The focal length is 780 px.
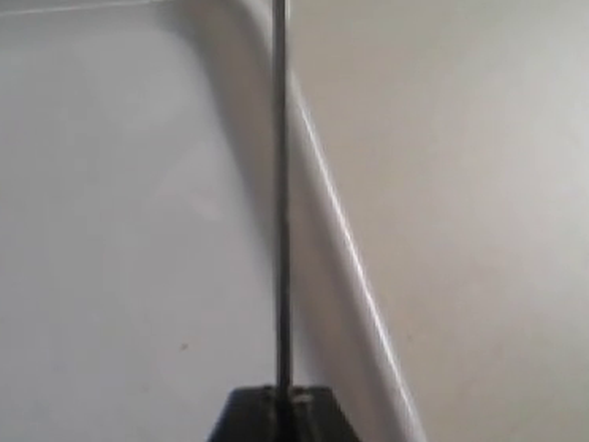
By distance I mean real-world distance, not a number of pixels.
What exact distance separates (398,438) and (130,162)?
94 mm

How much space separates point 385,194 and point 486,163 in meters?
0.037

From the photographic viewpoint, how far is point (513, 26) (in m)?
0.249

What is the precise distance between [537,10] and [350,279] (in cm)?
11.9

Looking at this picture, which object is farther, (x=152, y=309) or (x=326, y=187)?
(x=326, y=187)

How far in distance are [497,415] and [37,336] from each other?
0.399 ft

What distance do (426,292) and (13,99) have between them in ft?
0.378

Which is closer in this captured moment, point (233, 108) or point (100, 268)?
point (100, 268)

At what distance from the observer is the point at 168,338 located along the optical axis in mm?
178

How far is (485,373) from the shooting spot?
0.212 metres

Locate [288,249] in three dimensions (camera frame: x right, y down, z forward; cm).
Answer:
(-0.1, 0.7, 19.4)

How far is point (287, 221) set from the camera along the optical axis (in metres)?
0.196

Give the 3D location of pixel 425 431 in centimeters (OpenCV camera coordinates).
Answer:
(3.3, 5.4, 20.0)

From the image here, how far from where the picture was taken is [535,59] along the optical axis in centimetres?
25.0

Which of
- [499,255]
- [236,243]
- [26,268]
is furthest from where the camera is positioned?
[499,255]

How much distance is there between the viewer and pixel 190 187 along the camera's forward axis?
190 millimetres

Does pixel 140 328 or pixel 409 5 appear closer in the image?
pixel 140 328

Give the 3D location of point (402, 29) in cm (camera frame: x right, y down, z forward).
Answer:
(3.2, -5.6, 23.0)

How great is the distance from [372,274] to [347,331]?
0.018 metres

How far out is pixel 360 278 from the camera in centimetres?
19.9

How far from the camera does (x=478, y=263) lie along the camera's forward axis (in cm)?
22.1

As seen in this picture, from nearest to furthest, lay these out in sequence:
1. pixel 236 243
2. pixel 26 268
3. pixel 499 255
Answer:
pixel 26 268
pixel 236 243
pixel 499 255

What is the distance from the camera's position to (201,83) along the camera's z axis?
0.649 ft
